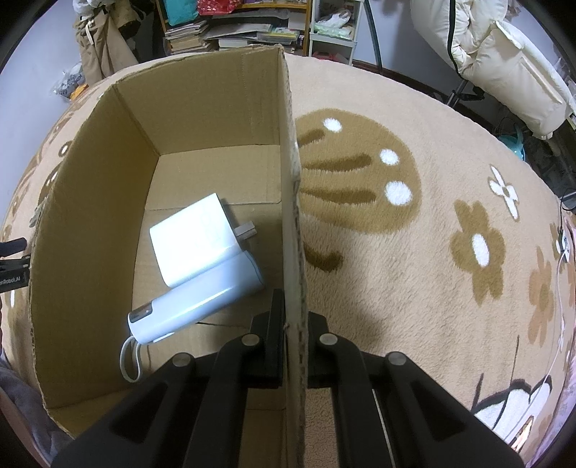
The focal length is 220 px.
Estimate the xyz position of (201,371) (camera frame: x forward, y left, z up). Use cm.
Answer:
(6.5, 3.0, -4.7)

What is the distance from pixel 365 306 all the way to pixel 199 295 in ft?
0.400

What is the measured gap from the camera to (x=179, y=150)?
7.98 inches

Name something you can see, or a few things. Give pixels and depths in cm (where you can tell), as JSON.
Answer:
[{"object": "cardboard box", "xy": [291, 201]}, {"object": "pale blue power bank", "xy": [198, 298], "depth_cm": 13.6}, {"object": "white adapter", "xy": [194, 237], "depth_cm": 15.0}]

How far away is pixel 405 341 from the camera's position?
0.149m

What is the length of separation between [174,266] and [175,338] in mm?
60

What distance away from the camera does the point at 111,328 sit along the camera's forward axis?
0.410 ft

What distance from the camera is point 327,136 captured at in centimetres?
21.4

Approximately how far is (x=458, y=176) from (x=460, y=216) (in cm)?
6.0

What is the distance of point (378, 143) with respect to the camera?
0.700 ft

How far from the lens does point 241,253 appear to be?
148 mm

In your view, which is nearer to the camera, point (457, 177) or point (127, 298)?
point (127, 298)

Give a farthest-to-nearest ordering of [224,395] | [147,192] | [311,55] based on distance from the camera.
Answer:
[311,55] > [147,192] > [224,395]

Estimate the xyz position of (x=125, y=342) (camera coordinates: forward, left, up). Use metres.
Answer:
(0.135, 0.134, -0.086)

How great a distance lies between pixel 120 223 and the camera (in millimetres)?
150

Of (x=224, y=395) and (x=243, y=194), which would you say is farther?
(x=243, y=194)

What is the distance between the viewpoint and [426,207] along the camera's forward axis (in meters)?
0.188

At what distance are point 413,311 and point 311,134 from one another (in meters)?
0.197
